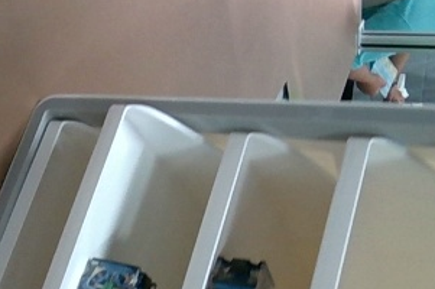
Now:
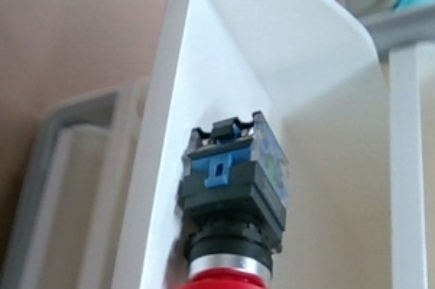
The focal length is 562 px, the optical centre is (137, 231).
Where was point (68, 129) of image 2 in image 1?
[58, 122]
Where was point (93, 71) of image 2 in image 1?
[92, 57]
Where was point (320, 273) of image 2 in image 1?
out of view
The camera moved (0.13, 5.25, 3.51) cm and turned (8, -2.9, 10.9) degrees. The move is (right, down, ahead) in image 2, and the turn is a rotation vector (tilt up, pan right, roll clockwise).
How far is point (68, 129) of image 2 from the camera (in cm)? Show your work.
In image 1: (58, 122)
Lens distortion: small
Without the rotation = (58, 122) rotated by (-8, 2.9, -10.9) degrees = (76, 216)
Parallax in y = 216 − 129 = 87 px
Pixels from centre = 216 − 231 = -15 px
Depth = (focal length × move down − pixels from centre × move ahead) ÷ parallax = (562 × 5.25 − (-15) × 3.51) ÷ 87 = (2950.5 − (-52.65)) ÷ 87 = 3003.15 ÷ 87 = 34.5 cm
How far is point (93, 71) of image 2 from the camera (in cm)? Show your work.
In image 1: (92, 57)
Lens distortion: small
Without the rotation = (92, 57) rotated by (-8, 2.9, -10.9) degrees = (98, 148)
Parallax in y = 148 − 71 = 77 px
Pixels from centre = 148 − 231 = -83 px
Depth = (focal length × move down − pixels from centre × move ahead) ÷ parallax = (562 × 5.25 − (-83) × 3.51) ÷ 77 = (2950.5 − (-291.33)) ÷ 77 = 3241.83 ÷ 77 = 42.1 cm
